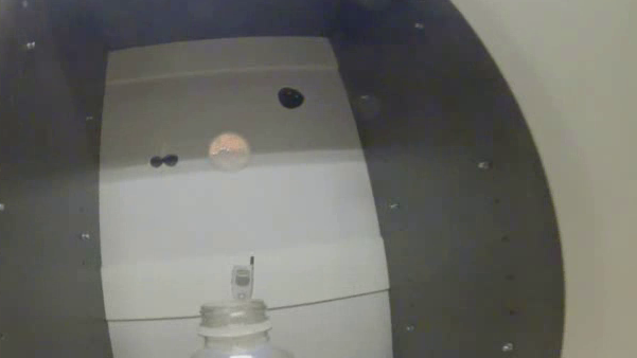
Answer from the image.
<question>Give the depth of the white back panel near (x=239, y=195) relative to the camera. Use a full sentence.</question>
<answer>The depth of the white back panel near (x=239, y=195) is 43.3 centimeters.</answer>
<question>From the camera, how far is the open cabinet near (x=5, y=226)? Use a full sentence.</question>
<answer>Seen from the camera, the open cabinet near (x=5, y=226) lies at a depth of 16.3 centimeters.</answer>
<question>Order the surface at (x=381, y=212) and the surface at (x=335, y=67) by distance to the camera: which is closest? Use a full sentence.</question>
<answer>Between the surface at (x=381, y=212) and the surface at (x=335, y=67), the one more in the foreground is the surface at (x=381, y=212).</answer>
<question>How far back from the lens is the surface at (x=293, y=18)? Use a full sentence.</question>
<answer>In camera coordinates, the surface at (x=293, y=18) has a depth of 49.7 centimeters.</answer>
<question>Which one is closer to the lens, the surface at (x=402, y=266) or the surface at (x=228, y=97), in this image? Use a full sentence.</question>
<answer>Of the surface at (x=402, y=266) and the surface at (x=228, y=97), the shallower in depth is the surface at (x=402, y=266).</answer>
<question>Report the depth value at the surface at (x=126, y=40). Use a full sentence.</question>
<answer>In camera coordinates, the surface at (x=126, y=40) has a depth of 44.7 centimeters.</answer>
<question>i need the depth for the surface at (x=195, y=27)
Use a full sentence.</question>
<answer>Along the camera's viewing axis, the surface at (x=195, y=27) is 46.6 centimeters out.</answer>
